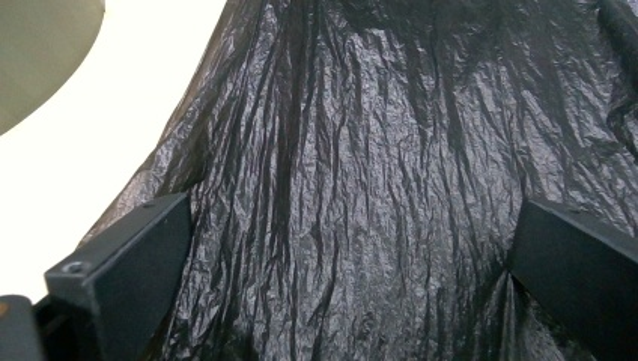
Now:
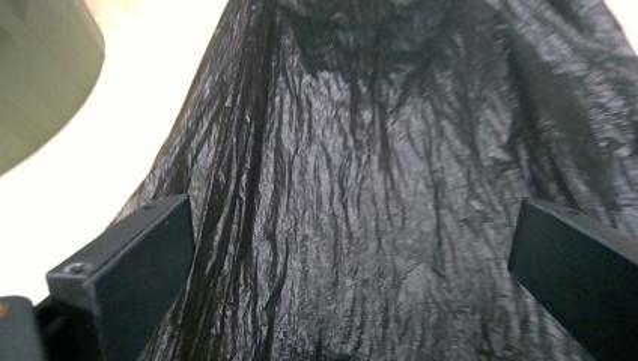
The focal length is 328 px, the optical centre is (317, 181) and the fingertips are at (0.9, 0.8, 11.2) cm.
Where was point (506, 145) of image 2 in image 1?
[607, 122]
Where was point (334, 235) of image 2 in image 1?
[397, 228]
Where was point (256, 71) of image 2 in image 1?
[290, 26]
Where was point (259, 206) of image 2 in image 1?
[297, 189]
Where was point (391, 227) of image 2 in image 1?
[470, 221]
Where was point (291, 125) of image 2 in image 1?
[334, 90]
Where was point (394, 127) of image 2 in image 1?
[464, 96]
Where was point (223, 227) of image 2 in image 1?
[252, 215]
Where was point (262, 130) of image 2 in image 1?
[299, 96]
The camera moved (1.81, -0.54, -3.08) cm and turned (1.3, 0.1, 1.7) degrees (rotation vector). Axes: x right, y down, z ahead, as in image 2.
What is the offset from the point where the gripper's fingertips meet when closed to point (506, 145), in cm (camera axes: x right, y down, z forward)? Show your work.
Same point in image 1: (607, 122)
Lens distortion: small
With the camera's turn undone = (607, 122) rotated by (-1.3, -0.1, -1.7) degrees = (603, 121)
Shift in x = 603 − 506 = 97 px
Pixels from centre = 603 − 317 = 286 px
Depth = (focal length × move right − pixels from centre × move ahead) / shift = (328 × 1.81 − 286 × (-3.08)) / 97 = (593.68 − (-880.88)) / 97 = 1474.56 / 97 = 15.2 cm
Right of the camera = (x − centre x) × depth / focal length = (506 − 317) × 15.2 / 328 = 8.8 cm
Down from the camera = (y − centre y) × depth / focal length = (145 − 181) × 15.2 / 328 = -1.7 cm
From the fingertips = (right, down, depth) − fingertips = (8.8, -1.7, 15.2) − (0.9, 0.8, 11.2) = (7.9, -2.5, 4.0) cm
Between the fingers? no
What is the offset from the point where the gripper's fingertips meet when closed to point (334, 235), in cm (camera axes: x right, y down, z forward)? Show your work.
Same point in image 1: (397, 228)
Lens distortion: small
With the camera's turn undone = (397, 228) rotated by (-1.3, -0.1, -1.7) degrees = (398, 233)
Shift in x = 398 − 334 = 64 px
Pixels from centre = 398 − 317 = 81 px
Depth = (focal length × move right − pixels from centre × move ahead) / shift = (328 × 1.81 − 81 × (-3.08)) / 64 = (593.68 − (-249.48)) / 64 = 843.16 / 64 = 13.2 cm
Right of the camera = (x − centre x) × depth / focal length = (334 − 317) × 13.2 / 328 = 0.7 cm
Down from the camera = (y − centre y) × depth / focal length = (235 − 181) × 13.2 / 328 = 2.2 cm
From the fingertips = (right, down, depth) − fingertips = (0.7, 2.2, 13.2) − (0.9, 0.8, 11.2) = (-0.2, 1.4, 2.0) cm
Between the fingers? no
